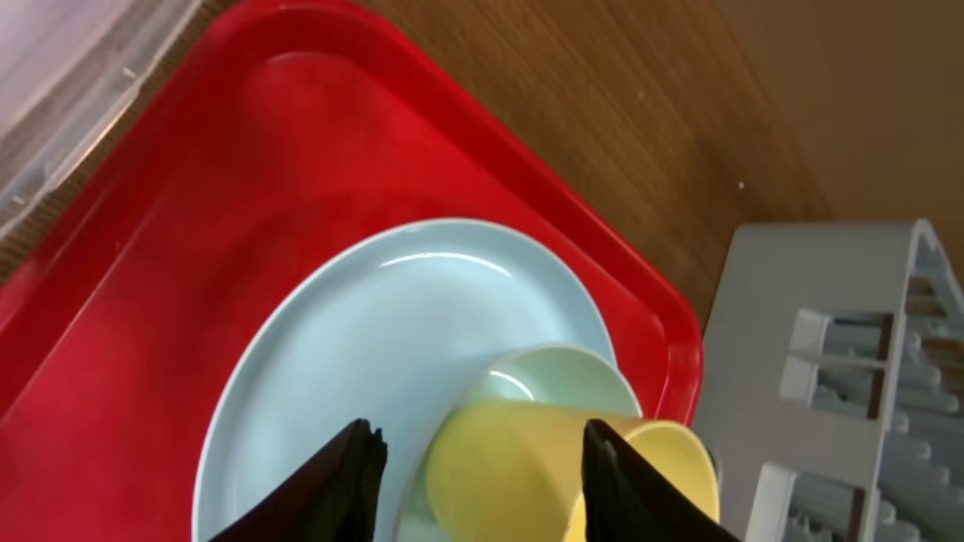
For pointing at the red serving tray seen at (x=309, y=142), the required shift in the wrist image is up.
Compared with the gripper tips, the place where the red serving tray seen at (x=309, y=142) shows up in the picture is higher.
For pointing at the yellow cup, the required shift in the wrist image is down.
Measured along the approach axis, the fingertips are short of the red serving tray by 0.108 m.
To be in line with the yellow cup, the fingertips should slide 0.007 m to the right.
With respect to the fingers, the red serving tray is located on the left.
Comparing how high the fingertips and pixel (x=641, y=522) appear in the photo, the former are higher.
